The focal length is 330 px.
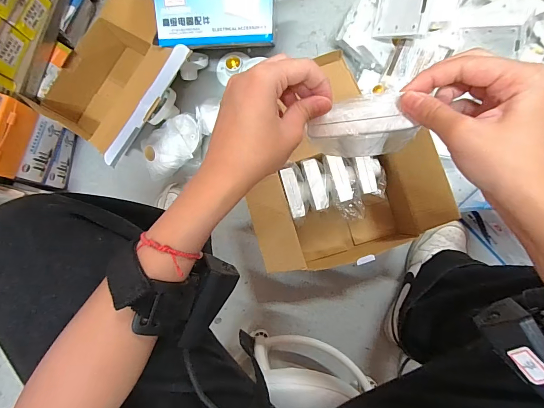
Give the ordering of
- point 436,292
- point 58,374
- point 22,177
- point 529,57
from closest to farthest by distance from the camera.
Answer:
point 58,374, point 436,292, point 22,177, point 529,57

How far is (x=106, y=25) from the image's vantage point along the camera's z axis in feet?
1.952

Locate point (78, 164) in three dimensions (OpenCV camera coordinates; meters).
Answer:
(-0.409, -0.084, 0.651)

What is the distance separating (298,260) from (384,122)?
331 mm

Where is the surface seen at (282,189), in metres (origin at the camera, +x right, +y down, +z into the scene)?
(0.014, -0.023, 0.547)

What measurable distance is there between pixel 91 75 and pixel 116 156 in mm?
317

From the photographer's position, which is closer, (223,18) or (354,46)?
(223,18)

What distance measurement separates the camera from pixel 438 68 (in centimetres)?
22.3

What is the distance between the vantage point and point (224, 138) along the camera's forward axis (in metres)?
0.210

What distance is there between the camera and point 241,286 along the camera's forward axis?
0.630 m

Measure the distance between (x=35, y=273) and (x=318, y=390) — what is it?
0.365 m

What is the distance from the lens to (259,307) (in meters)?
0.621

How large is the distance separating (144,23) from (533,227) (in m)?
0.619

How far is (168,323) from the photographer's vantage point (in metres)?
0.211

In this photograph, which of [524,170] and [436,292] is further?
[436,292]

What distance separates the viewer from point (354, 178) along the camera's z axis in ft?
1.822

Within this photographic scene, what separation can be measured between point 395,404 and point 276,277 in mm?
311

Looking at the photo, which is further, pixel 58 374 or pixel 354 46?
pixel 354 46

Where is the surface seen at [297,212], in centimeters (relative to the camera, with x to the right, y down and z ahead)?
(3.9, 1.5, 54.6)

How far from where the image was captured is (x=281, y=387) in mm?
422

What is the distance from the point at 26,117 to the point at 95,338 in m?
0.465

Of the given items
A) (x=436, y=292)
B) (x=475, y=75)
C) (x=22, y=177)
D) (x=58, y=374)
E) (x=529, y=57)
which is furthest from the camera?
(x=529, y=57)

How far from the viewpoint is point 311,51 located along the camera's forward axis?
0.661 metres
